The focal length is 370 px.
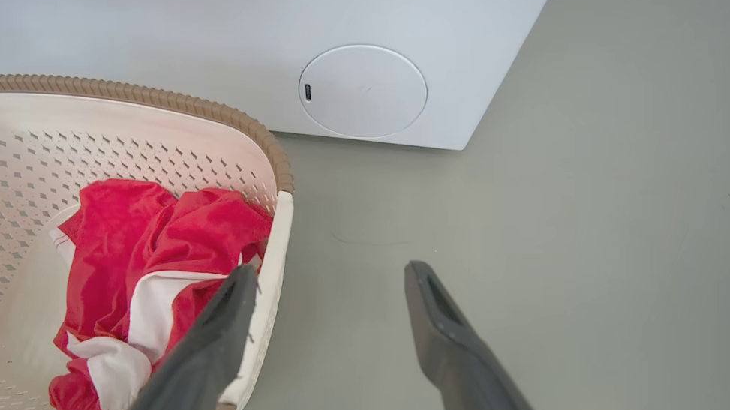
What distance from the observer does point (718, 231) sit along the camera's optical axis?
1.336 feet

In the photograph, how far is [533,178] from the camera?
1.349ft

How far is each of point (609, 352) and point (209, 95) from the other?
0.419 metres

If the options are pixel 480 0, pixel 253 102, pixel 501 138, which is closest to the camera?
pixel 480 0

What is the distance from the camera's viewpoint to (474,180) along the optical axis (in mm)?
402

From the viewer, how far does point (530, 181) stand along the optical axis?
1.343 ft

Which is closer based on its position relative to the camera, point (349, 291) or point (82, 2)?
point (82, 2)

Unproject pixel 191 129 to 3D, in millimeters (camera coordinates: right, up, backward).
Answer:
(-120, 52, -243)

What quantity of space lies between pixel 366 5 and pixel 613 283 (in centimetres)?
34.2

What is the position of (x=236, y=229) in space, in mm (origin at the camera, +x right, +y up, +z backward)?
(-89, -18, -248)

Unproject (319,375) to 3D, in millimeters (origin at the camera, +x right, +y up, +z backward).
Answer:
(-39, -149, -313)

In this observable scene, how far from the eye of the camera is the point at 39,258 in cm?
30.7

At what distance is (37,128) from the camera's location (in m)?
0.248

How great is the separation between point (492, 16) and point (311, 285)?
0.253 m

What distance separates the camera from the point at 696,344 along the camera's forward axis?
0.357 metres

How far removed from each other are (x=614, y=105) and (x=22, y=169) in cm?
59.7

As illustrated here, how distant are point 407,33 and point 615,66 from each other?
34.6 cm

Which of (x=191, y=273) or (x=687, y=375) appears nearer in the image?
(x=191, y=273)

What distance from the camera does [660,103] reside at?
445mm

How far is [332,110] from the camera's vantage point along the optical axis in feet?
1.011

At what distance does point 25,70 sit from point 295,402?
1.228 ft

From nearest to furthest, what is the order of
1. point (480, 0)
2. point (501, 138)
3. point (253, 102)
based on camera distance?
point (480, 0), point (253, 102), point (501, 138)

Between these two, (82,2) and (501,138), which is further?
(501,138)
